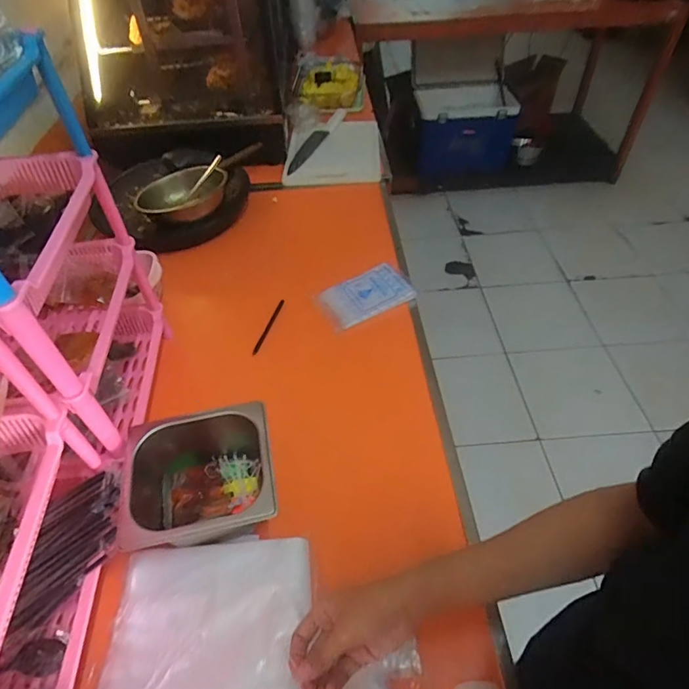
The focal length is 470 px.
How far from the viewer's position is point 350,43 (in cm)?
227.2

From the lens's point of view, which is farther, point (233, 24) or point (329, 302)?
point (233, 24)

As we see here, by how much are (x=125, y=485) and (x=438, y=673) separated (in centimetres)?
40.0

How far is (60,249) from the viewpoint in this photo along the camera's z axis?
49.9cm

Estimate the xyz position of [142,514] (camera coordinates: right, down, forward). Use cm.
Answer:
(-26.0, 21.8, 61.1)

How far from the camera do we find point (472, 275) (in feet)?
7.65

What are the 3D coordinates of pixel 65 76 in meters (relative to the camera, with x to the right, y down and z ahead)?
(-0.672, -0.645, 1.142)

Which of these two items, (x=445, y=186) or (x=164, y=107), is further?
(x=445, y=186)

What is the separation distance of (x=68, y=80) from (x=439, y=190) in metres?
2.02

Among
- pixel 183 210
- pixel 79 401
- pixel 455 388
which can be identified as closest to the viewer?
pixel 79 401

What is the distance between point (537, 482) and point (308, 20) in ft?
6.91

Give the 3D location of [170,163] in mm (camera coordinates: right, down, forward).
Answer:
(-430, -446, 1172)

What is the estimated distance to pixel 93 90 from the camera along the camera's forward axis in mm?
1145

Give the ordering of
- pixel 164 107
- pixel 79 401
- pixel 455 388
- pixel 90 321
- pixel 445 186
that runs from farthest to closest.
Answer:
1. pixel 445 186
2. pixel 455 388
3. pixel 164 107
4. pixel 90 321
5. pixel 79 401

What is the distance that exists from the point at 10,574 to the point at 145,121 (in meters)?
1.17

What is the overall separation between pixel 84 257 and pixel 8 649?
502mm

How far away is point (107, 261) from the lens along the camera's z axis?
72.5 cm

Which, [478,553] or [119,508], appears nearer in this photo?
[478,553]

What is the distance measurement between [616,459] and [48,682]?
5.646ft

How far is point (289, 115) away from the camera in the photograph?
137.6 cm

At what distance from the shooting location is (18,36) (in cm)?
49.9

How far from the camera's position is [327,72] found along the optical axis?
66.68 inches

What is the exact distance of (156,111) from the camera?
3.921 feet
